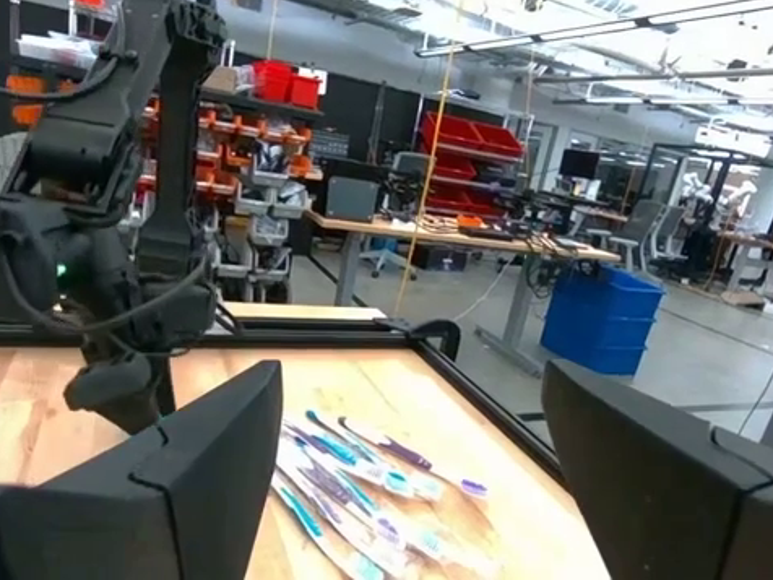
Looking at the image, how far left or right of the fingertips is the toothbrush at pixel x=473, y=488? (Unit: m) right by 0.097
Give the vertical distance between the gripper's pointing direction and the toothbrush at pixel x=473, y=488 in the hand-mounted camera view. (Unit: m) down by 0.301
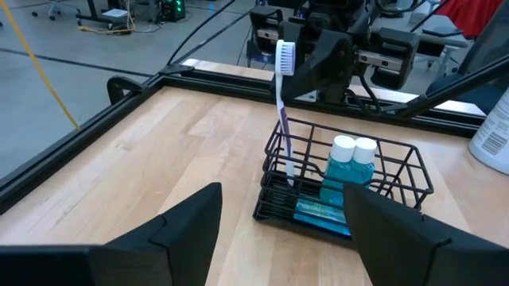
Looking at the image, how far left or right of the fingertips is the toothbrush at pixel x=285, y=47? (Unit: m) right by 0.014
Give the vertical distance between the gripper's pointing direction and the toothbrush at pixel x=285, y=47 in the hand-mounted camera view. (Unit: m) up by 0.060
